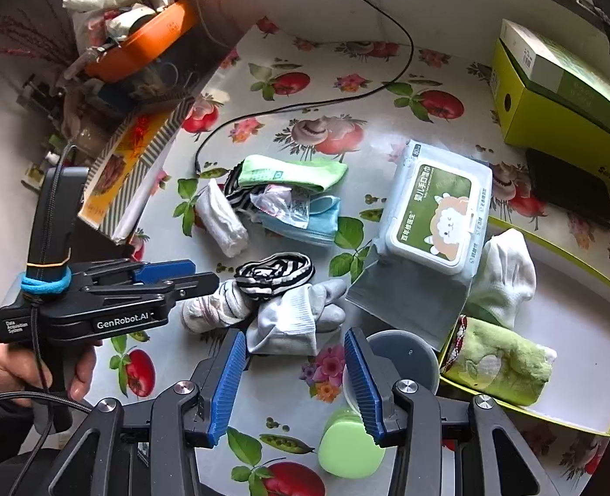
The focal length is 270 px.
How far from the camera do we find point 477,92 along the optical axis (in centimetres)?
30.1

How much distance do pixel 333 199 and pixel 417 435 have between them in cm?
22.8

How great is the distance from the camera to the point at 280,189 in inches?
10.06

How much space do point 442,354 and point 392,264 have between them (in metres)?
0.085

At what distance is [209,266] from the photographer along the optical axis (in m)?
0.309

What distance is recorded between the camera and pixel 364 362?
93mm

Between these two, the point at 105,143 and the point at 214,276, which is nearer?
the point at 214,276

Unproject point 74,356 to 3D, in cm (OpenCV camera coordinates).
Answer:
(-16.7, 7.6, 12.8)

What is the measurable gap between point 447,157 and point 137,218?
0.479 m

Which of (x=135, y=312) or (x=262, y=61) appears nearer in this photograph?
(x=135, y=312)

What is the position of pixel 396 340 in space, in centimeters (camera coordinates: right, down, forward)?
(6.5, 6.3, 17.2)

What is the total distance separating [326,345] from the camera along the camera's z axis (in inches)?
9.47

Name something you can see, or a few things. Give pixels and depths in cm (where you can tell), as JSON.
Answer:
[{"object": "green plush cloth", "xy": [498, 362], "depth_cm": 16.1}, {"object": "green bottle", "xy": [350, 454], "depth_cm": 14.8}, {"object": "clear lidded tub", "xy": [402, 357]}, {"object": "yellow-green tray", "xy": [577, 409]}, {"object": "white sock", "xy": [505, 274], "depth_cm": 17.6}, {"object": "glove", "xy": [293, 314], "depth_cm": 21.7}]

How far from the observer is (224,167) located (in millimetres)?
362

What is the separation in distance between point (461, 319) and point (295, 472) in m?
0.214

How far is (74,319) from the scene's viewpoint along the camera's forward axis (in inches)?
4.08

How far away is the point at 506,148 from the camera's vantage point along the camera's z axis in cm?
25.9
